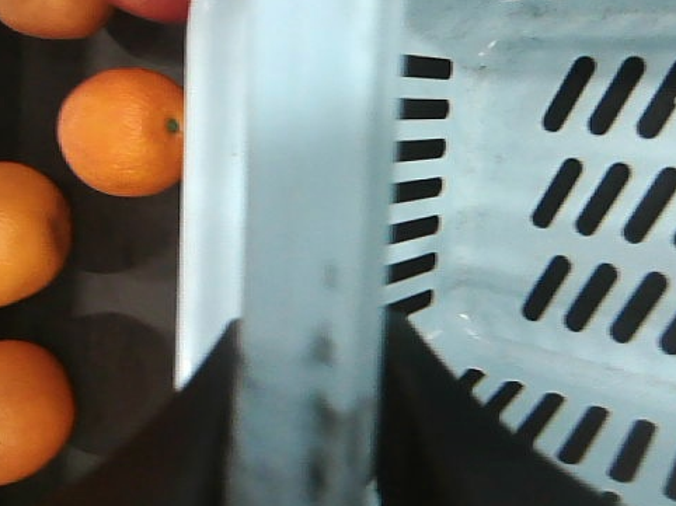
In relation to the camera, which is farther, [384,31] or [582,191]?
[582,191]

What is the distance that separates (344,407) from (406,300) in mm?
203

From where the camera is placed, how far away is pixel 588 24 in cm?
26.3

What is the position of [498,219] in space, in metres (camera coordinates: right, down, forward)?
(0.067, -0.014, 0.294)

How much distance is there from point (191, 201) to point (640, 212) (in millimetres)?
171

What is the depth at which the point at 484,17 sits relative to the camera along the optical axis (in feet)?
0.867

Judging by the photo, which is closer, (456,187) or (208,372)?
(208,372)

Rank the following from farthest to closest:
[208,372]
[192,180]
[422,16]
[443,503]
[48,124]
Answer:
[48,124], [422,16], [192,180], [208,372], [443,503]

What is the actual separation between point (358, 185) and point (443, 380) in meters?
0.029

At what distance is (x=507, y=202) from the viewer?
0.955ft

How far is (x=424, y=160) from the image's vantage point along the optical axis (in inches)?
10.82

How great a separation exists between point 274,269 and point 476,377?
0.748 ft

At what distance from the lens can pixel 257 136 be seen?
0.257 ft

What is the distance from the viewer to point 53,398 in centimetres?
46.2

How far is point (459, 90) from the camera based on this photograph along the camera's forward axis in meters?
0.279

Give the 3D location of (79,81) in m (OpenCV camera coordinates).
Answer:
(-0.175, -0.116, 0.461)

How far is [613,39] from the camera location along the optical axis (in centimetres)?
26.2

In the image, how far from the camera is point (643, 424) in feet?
0.869

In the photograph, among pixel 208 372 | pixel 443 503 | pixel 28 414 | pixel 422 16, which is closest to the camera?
pixel 443 503

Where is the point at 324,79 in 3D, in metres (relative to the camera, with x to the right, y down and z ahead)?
(-0.001, -0.019, 0.075)

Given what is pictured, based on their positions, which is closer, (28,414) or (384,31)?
(384,31)

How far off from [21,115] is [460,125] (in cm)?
35.6
